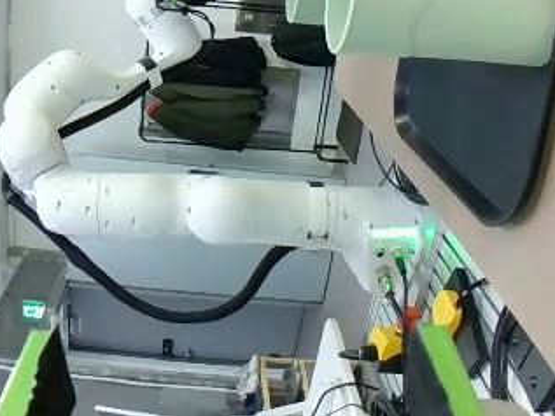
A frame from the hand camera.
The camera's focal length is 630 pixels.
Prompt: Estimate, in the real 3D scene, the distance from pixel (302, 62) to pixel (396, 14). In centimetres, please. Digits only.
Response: 377.7

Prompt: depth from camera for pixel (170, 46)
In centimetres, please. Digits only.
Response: 121.9

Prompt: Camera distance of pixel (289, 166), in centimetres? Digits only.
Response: 444.5

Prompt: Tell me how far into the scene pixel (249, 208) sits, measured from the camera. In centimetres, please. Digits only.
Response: 97.1

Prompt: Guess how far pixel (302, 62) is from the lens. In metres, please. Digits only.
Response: 4.067

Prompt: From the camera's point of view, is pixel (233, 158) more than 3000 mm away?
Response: yes

